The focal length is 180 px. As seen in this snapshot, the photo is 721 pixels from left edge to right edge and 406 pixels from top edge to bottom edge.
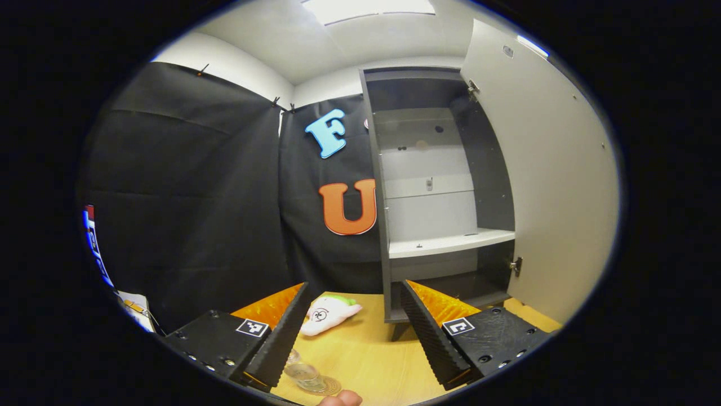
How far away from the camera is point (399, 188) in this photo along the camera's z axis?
65.5 centimetres

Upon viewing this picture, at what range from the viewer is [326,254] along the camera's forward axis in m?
0.885

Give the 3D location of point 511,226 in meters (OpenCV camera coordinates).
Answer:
(0.403, 0.066, 0.346)

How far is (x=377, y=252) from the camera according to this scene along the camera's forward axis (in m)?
0.819

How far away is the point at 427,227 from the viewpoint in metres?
0.630

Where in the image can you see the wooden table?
(366, 349)

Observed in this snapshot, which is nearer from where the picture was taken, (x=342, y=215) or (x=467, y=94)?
(x=467, y=94)

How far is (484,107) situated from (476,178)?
0.297 m

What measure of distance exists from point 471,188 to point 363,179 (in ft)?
1.649

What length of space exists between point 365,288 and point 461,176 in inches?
28.88

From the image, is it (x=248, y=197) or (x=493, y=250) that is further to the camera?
(x=248, y=197)

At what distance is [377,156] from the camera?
38.4 centimetres

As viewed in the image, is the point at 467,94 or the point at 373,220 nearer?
the point at 467,94

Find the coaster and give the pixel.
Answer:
[329, 387]

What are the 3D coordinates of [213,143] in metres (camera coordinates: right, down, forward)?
(-0.697, -0.329, 0.604)

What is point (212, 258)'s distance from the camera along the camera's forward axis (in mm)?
571

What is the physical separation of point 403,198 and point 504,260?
0.432m

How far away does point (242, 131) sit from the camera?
75.3 centimetres

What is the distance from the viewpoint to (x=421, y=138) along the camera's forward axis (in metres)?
0.639
